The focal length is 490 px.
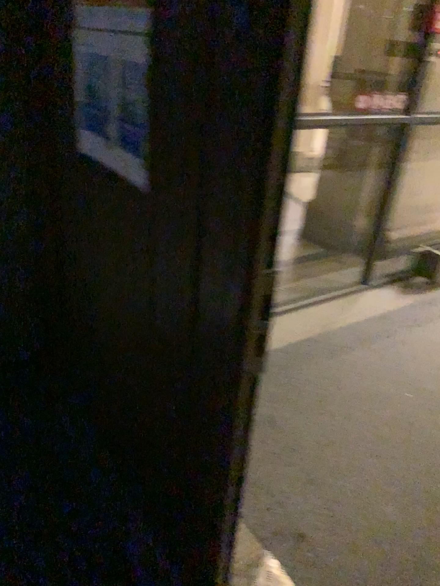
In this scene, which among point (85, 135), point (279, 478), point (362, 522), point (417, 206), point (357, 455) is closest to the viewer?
point (85, 135)

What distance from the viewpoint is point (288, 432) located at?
6.85ft

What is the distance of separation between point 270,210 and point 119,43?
0.62m

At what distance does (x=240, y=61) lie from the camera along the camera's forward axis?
697 mm

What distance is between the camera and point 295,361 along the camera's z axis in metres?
2.55

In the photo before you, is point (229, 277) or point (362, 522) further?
point (362, 522)

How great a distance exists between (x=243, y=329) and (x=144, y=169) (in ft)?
1.42

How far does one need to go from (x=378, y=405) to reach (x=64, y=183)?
1.70 metres

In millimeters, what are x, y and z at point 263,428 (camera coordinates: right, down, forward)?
(192, 611, 2098)

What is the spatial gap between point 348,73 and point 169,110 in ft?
10.7

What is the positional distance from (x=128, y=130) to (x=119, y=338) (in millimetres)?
591

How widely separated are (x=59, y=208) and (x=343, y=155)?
2.91 meters

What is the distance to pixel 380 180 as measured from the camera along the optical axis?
3791mm

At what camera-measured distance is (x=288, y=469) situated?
1913 millimetres

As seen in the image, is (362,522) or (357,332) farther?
(357,332)

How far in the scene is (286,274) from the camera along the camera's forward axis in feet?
11.5

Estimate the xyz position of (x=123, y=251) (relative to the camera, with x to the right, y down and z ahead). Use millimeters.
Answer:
(-246, -90, 1255)

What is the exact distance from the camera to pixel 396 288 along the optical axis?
347cm

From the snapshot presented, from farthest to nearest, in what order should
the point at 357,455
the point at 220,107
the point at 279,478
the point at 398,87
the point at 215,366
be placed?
1. the point at 398,87
2. the point at 357,455
3. the point at 279,478
4. the point at 215,366
5. the point at 220,107

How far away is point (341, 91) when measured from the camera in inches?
148

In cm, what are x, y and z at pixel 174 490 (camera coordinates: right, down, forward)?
(-12, 53, 128)

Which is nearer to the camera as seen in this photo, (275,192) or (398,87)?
(275,192)

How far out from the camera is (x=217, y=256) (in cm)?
86
